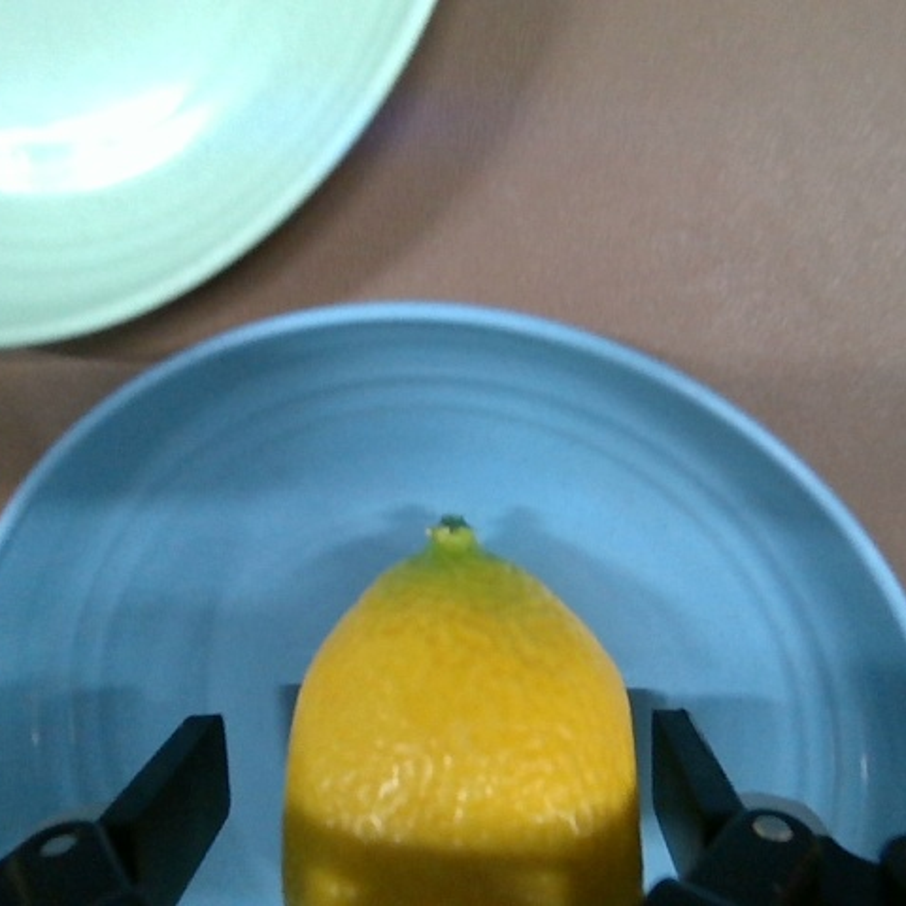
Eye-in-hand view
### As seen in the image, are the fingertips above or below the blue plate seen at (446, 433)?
below

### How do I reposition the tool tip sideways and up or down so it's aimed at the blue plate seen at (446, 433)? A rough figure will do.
2 millimetres right, 66 millimetres up

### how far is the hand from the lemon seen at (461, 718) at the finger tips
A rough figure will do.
approx. 62 millimetres

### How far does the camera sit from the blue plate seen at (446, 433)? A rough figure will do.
approx. 142 millimetres

